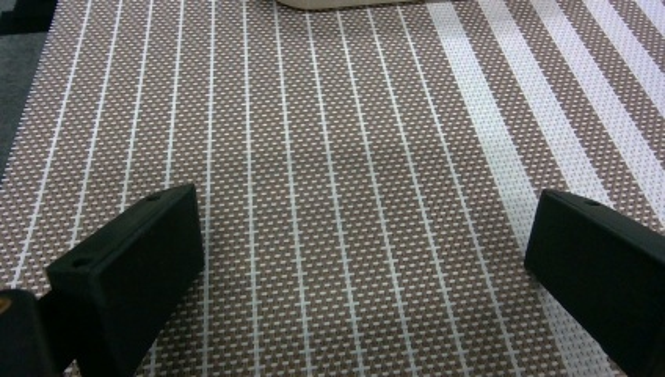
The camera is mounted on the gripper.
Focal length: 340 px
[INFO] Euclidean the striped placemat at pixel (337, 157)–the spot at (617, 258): 74 mm
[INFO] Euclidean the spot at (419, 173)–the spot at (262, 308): 62 mm
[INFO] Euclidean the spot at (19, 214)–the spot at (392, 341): 115 mm
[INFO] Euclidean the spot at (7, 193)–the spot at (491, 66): 169 mm
